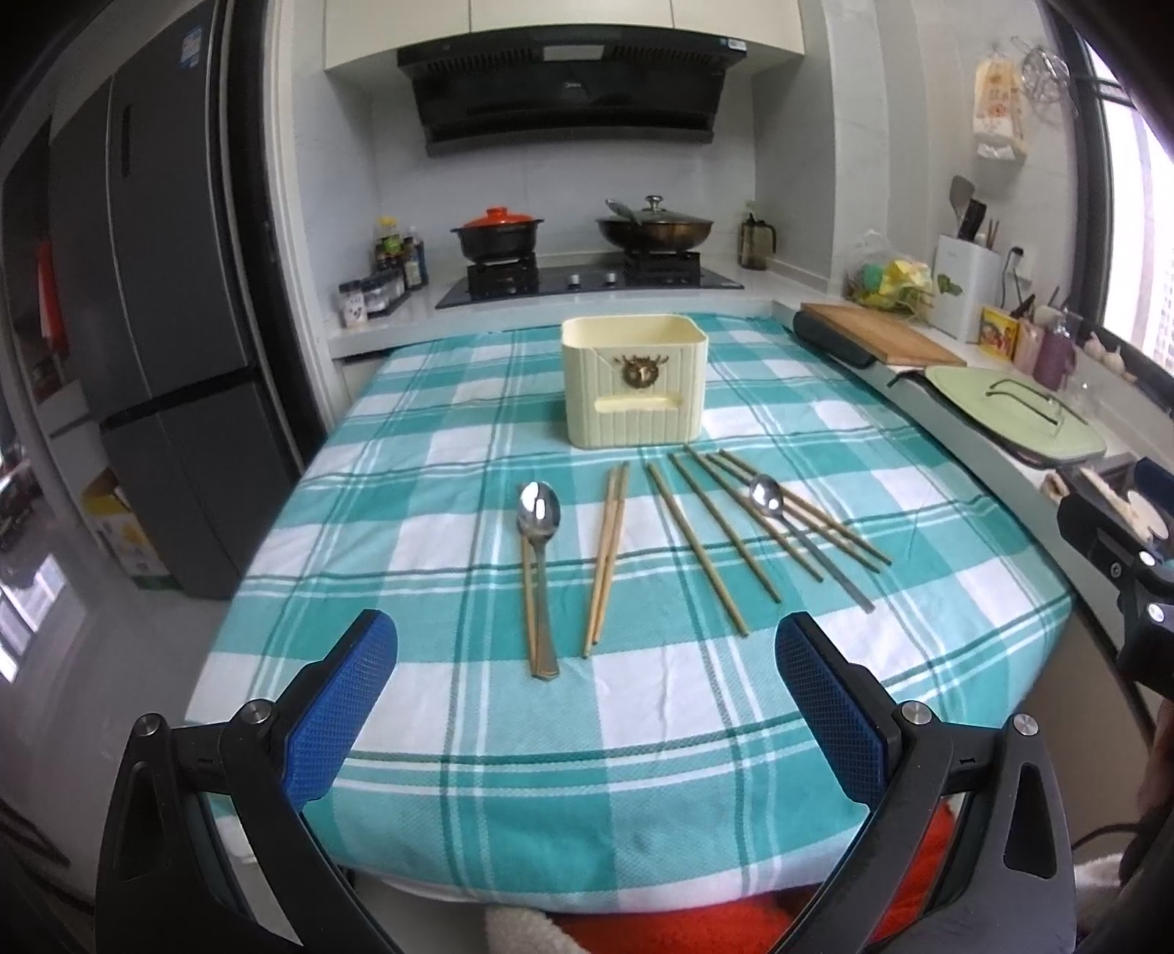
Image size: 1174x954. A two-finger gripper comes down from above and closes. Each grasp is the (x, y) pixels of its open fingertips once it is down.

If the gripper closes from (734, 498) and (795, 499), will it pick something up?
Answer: Yes

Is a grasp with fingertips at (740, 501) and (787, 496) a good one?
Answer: Yes

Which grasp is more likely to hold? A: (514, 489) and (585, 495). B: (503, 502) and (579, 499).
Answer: B

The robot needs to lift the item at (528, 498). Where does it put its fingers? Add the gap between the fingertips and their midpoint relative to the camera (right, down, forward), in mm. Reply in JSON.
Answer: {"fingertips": [[511, 509], [572, 512]], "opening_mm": 58, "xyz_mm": [-40, 24, 427]}

